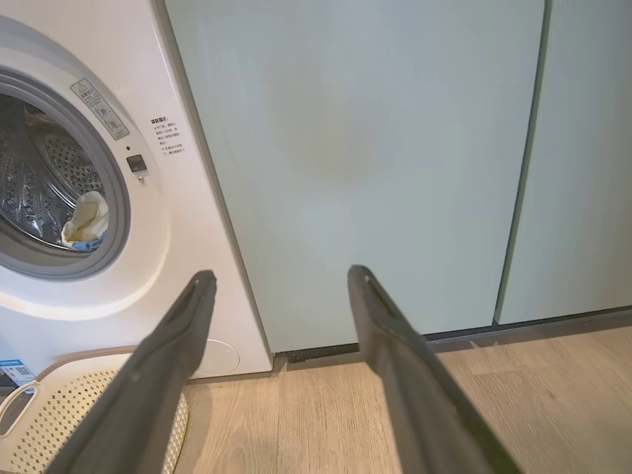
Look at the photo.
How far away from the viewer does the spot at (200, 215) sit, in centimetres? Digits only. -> 44.7
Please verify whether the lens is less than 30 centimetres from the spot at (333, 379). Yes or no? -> no
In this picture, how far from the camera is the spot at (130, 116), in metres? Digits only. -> 0.371
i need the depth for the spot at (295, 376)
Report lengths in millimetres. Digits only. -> 650
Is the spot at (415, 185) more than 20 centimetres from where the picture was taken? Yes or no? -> yes
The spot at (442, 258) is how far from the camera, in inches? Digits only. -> 20.6
